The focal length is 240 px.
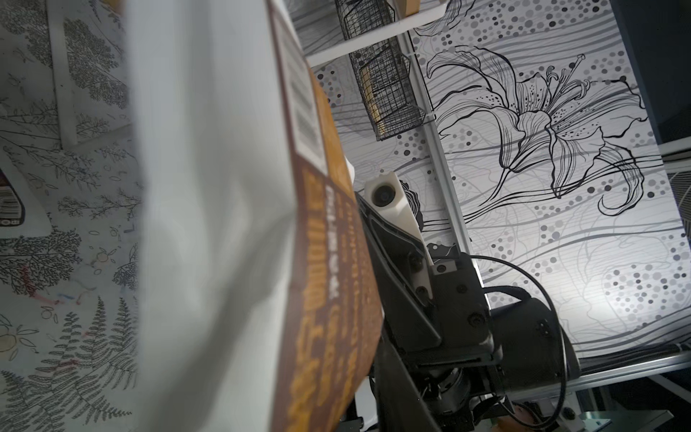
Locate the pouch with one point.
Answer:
(209, 225)

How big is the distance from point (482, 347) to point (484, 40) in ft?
2.517

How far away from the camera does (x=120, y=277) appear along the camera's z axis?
0.240 metres

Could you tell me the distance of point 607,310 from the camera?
1.960 feet

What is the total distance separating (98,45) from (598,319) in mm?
1052

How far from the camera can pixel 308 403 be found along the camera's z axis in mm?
48

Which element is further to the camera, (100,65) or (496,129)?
(496,129)

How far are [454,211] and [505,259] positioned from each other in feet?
0.576

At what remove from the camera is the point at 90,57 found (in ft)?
0.893

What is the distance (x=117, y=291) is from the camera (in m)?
0.235

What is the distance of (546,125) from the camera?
61.5cm

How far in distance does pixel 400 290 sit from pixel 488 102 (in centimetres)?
69.3

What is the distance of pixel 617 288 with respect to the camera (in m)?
0.595

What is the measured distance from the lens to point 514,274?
2.020 feet

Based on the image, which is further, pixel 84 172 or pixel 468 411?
pixel 84 172

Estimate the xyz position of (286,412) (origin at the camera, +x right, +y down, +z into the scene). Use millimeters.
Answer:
(-11, 33, 44)

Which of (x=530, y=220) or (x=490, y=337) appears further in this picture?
(x=530, y=220)

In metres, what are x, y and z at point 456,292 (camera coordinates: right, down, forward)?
(0.064, 0.042, 0.147)
